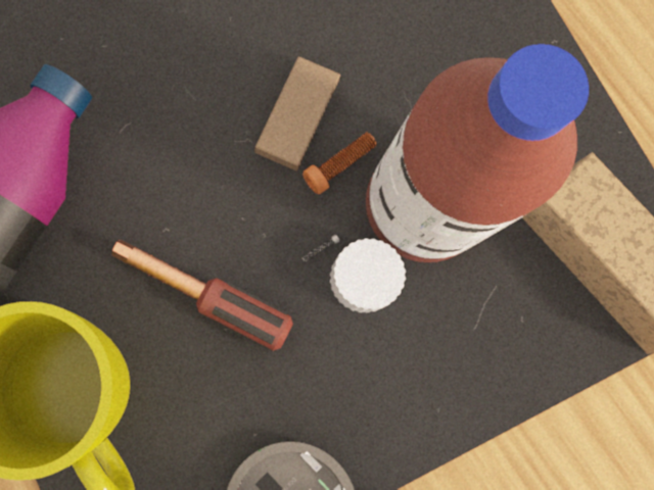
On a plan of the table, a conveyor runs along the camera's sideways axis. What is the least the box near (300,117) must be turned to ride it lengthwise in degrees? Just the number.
66
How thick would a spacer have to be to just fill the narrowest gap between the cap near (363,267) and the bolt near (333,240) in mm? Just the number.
6
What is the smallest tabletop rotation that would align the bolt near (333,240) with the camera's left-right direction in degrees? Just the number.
34
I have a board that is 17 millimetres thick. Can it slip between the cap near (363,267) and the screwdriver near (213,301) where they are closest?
Yes.
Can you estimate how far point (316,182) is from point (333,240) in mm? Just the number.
34
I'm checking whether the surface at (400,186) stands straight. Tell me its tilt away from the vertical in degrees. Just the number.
0
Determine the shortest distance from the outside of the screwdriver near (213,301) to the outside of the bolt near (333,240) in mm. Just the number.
31
